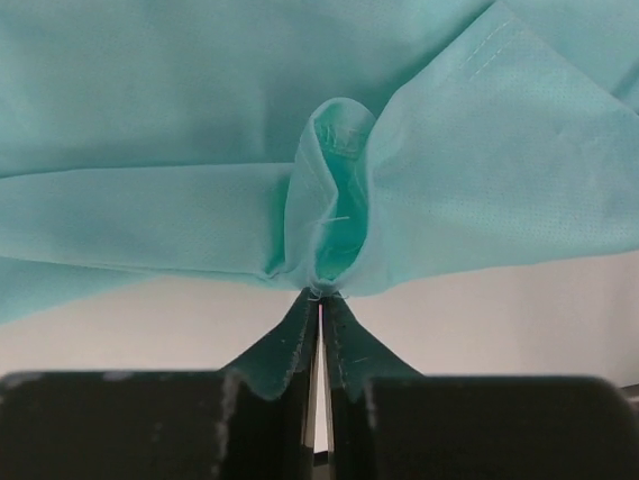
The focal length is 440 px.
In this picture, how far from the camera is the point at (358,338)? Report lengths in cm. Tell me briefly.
Relative to the camera, the point at (358,338) sits at a depth of 9.8 centimetres.
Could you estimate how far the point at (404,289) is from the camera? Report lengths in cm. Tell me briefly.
Looking through the camera, the point at (404,289) is about 19.7 centimetres away.
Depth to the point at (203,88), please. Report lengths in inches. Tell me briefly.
Seen from the camera, the point at (203,88) lies at a depth of 6.2 inches.
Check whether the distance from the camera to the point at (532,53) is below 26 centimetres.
yes
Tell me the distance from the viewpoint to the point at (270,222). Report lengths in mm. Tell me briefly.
From the viewpoint of this photo, the point at (270,222) is 168 millimetres away.
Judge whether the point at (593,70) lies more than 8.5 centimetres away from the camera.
yes
